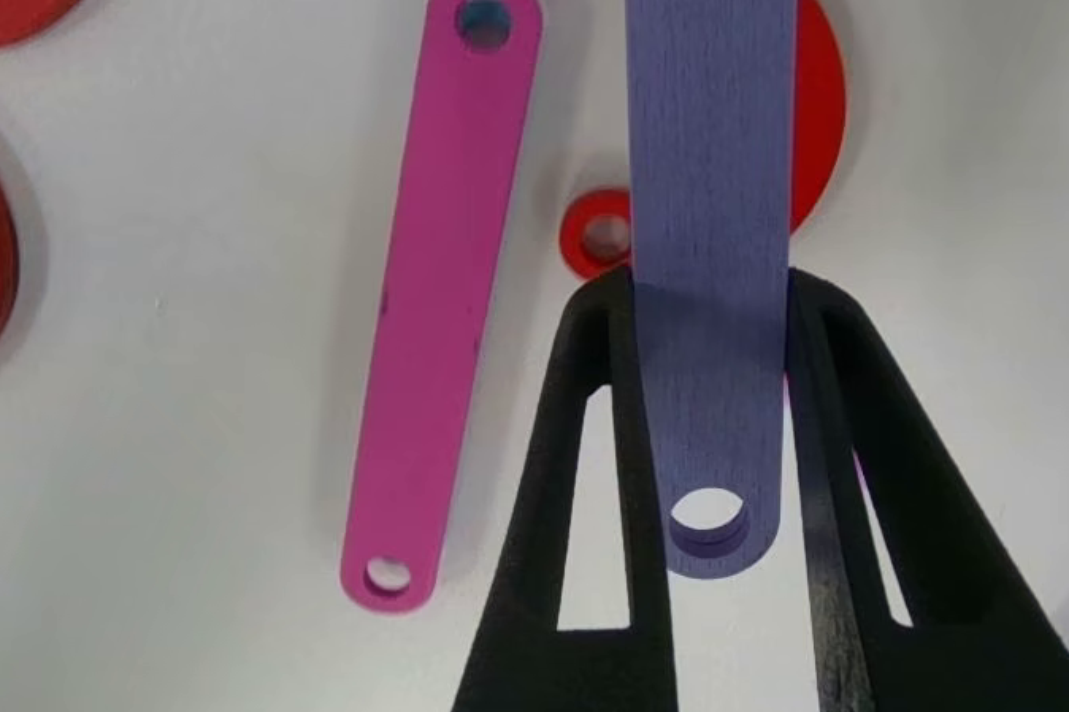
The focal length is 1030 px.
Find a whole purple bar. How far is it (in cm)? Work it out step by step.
Position in the image: (709, 183)
Endpoints: (632, 201), (792, 201)
Size in pixels = 792 − 632 = 160 px
True size ≈ 1.9 cm
Distance = focal length × true size / size in pixels = 1030 × 1.9 / 160 = 12.2 cm
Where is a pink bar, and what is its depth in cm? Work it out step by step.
Position in the image: (443, 284)
Endpoints: (383, 280), (490, 299)
Size in pixels = √((490 − 383)² + (299 − 280)²) = 109 px
True size ≈ 2.0 cm
Distance = focal length × true size / size in pixels = 1030 × 2.0 / 109 = 18.9 cm
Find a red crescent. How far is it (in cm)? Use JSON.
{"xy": [819, 102], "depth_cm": 18.7}
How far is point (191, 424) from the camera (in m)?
0.210
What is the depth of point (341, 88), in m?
0.188
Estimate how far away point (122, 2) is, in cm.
18.2
